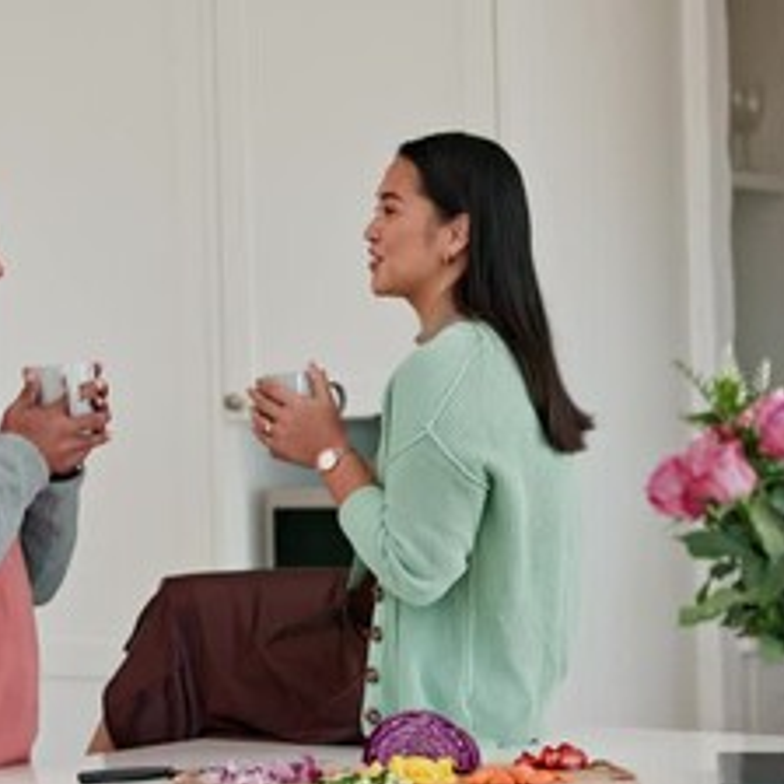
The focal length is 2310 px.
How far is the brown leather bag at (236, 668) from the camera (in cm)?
283.8
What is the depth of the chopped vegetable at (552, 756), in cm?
216.0
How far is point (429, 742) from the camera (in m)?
2.16
